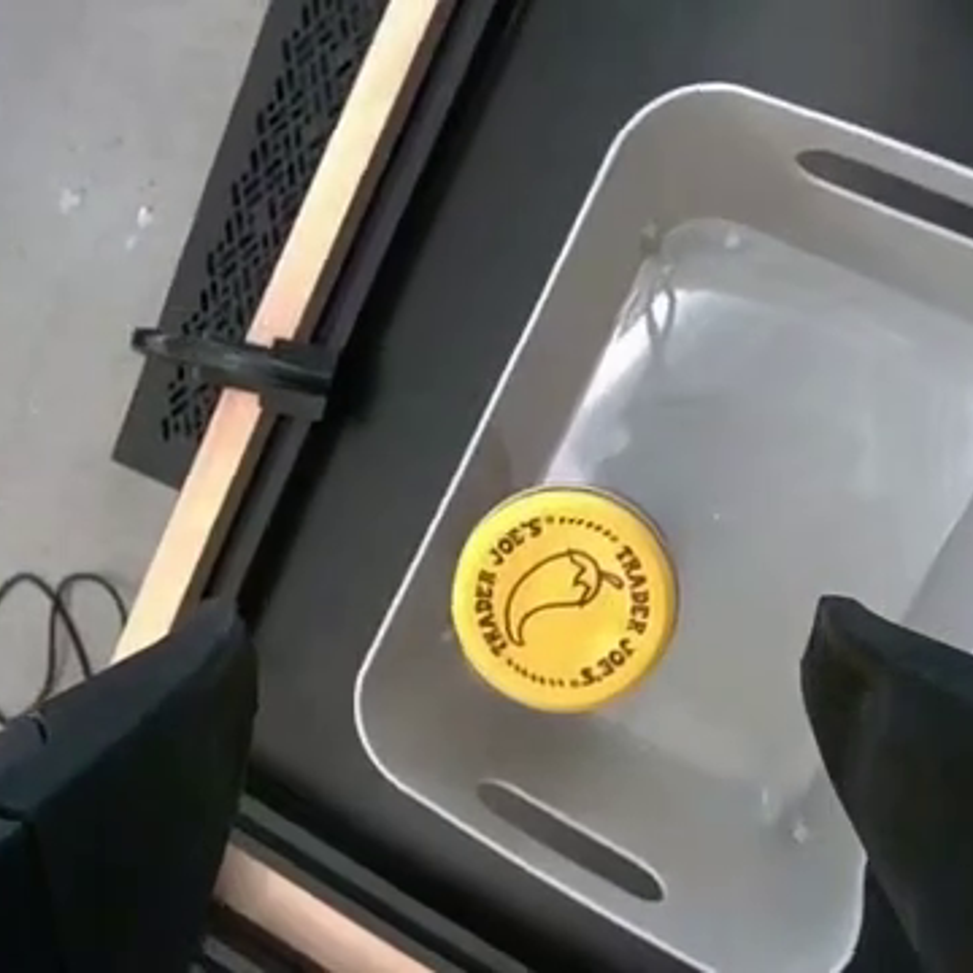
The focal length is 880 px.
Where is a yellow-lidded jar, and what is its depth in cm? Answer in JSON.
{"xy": [563, 595], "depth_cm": 18.2}
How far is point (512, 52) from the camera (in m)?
0.337
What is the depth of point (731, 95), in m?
0.228
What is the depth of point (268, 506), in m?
0.343
